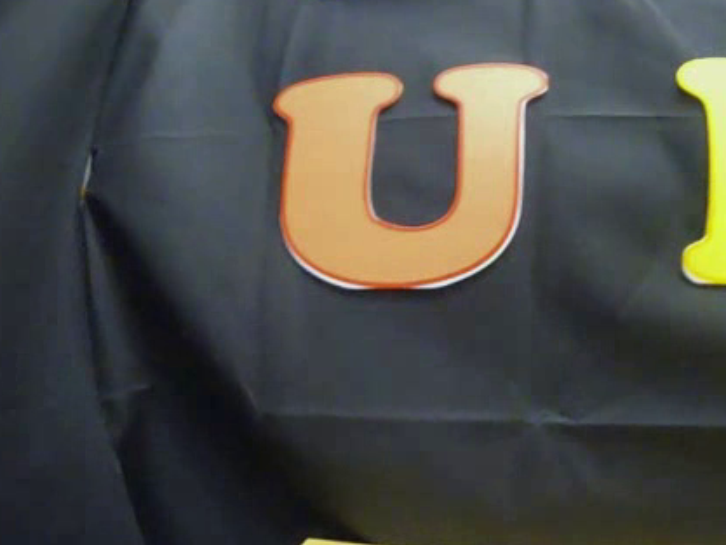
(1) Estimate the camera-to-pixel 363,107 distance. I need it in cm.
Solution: about 61.4 cm
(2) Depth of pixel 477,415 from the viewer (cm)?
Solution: about 52.9 cm
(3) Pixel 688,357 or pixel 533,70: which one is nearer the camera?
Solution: pixel 688,357
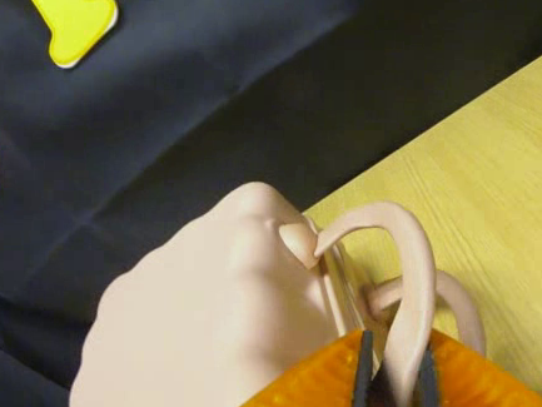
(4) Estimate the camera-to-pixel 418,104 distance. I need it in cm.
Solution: about 41.9 cm
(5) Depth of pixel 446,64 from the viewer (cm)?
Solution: about 39.0 cm
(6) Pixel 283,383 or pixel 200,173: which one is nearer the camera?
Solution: pixel 283,383
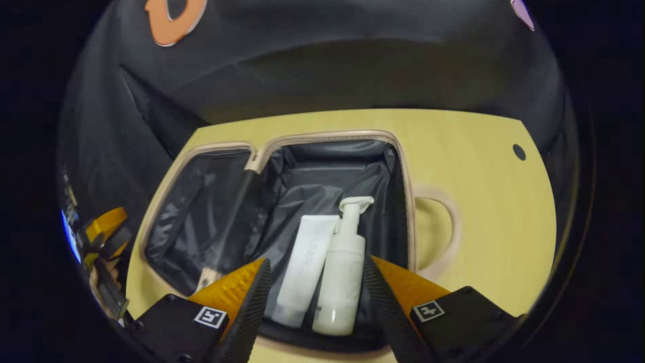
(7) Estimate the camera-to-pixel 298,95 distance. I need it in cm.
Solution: about 54.2 cm
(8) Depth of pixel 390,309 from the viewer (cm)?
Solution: about 8.7 cm
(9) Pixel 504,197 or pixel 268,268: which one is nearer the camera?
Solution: pixel 268,268
